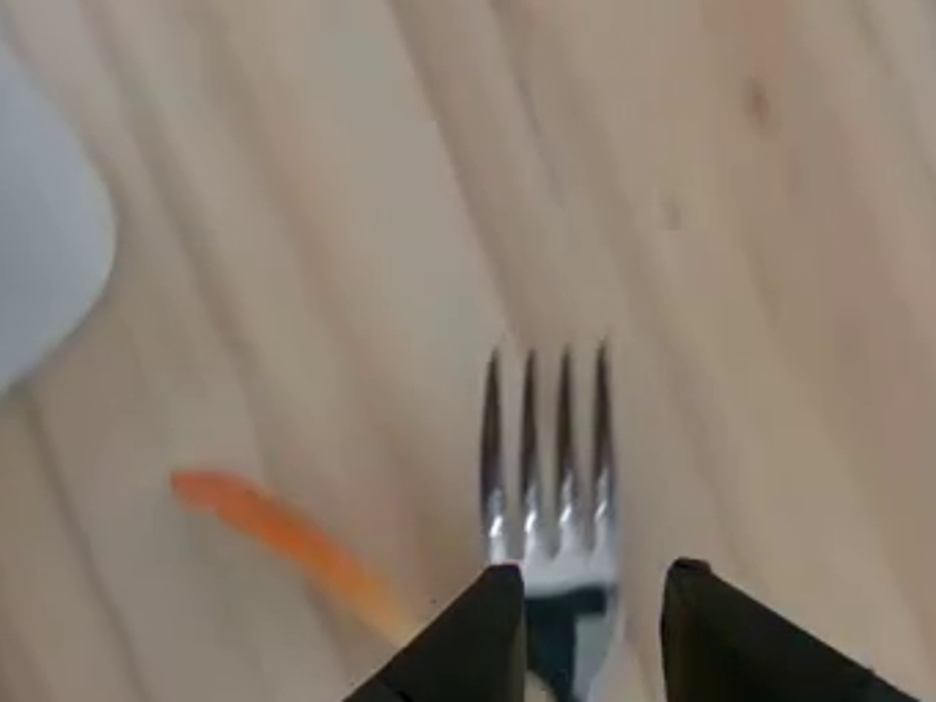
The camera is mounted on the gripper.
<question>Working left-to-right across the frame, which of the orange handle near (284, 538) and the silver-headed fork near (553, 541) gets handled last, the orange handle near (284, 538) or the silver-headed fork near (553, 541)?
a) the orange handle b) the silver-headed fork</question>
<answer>b</answer>
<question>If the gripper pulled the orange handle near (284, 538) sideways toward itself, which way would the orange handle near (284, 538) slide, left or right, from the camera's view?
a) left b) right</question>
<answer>b</answer>
